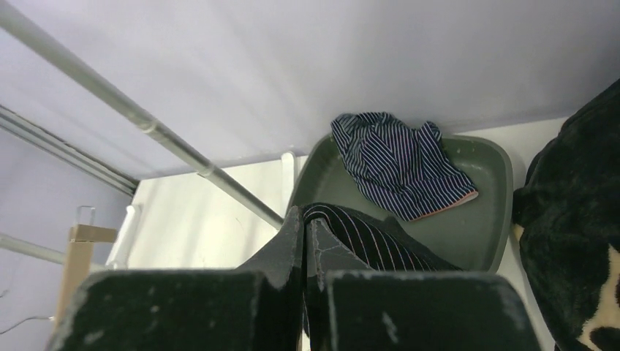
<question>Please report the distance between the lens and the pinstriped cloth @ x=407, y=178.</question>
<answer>56.2 cm</answer>
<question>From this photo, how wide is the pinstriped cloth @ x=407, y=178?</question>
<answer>16.9 cm</answer>
